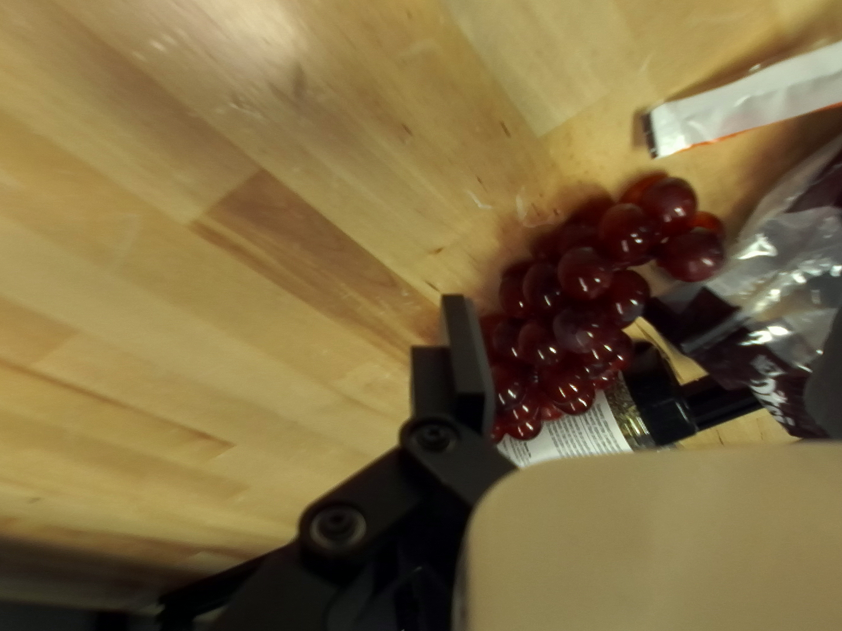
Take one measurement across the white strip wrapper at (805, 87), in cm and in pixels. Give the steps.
True size ≈ 1.7 cm
Edges: (795, 57), (813, 110)
Size in the image = sqrt((813 - 795)^2 + (110 - 57)^2) = 56 px
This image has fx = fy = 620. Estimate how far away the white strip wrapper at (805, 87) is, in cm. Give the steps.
Depth = focal length * true size / size in the image = 620 * 1.7 / 56 = 18.8 cm
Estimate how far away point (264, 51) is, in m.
0.16
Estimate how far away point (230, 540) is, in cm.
43.8
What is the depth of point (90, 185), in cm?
18.6
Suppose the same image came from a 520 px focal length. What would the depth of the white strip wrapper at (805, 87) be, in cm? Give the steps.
Depth = focal length * true size / size in the image = 520 * 1.7 / 56 = 15.8 cm
